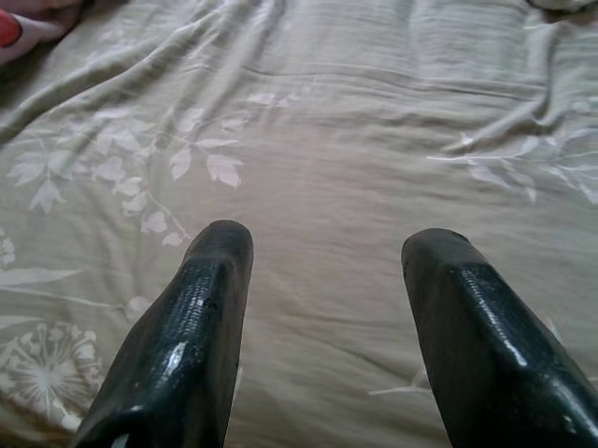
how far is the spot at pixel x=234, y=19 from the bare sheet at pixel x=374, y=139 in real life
230 mm

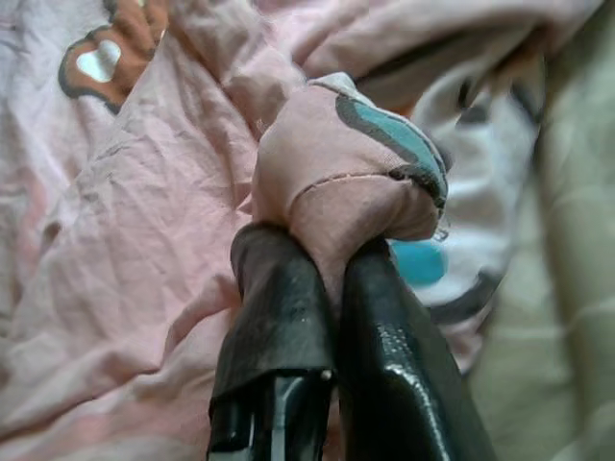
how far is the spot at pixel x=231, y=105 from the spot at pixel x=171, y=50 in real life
79 mm

